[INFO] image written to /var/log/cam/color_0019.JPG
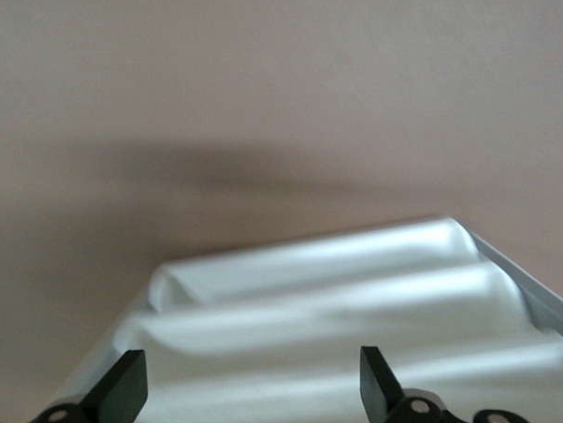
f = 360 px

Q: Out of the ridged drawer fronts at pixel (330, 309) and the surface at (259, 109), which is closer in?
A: the ridged drawer fronts at pixel (330, 309)
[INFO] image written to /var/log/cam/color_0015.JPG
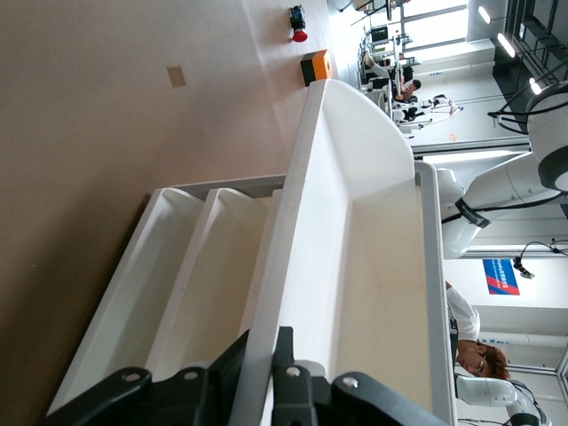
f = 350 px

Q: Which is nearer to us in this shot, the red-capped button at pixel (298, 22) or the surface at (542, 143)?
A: the surface at (542, 143)
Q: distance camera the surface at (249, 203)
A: approx. 34.1cm
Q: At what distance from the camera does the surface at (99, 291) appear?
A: approx. 30.8cm
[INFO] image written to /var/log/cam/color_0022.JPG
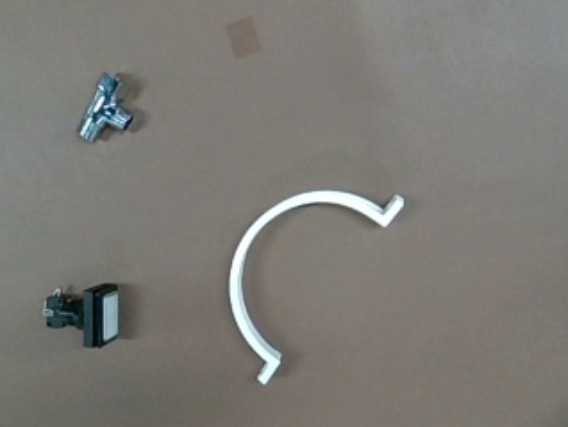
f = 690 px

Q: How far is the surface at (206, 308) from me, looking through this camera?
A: approx. 61.3cm
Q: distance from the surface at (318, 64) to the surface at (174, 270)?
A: approx. 21.7cm
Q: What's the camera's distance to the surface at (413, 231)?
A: approx. 59.2cm
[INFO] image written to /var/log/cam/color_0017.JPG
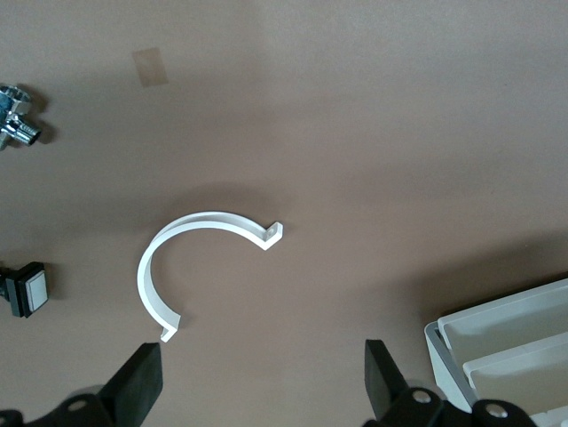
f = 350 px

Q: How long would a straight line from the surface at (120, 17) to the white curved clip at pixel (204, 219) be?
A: approx. 19.0cm
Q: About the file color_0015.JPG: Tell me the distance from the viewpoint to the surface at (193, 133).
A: approx. 45.3cm
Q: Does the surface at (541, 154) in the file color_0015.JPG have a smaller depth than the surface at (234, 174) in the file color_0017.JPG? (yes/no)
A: no
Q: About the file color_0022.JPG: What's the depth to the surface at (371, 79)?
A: approx. 58.1cm
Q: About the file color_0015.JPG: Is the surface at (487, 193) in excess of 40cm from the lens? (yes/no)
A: yes
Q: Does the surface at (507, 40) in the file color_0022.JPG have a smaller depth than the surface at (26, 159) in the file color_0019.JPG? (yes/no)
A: no
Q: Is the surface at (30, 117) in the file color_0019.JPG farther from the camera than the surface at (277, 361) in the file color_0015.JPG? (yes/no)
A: yes
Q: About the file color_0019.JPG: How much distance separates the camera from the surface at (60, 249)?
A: approx. 32.5cm
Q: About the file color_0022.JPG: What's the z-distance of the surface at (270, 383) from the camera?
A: approx. 61.6cm
